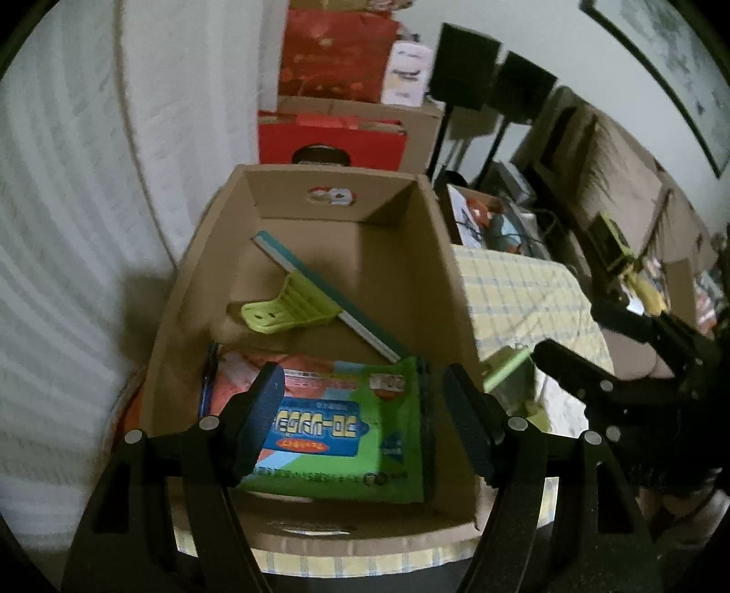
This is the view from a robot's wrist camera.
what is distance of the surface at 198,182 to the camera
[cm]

29.2 cm.

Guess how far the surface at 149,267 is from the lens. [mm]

279 mm.

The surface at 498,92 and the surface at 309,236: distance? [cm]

79.0 cm.

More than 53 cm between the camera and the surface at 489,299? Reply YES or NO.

NO.

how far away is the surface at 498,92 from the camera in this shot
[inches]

24.9 in.

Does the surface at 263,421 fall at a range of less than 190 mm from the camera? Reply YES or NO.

YES.

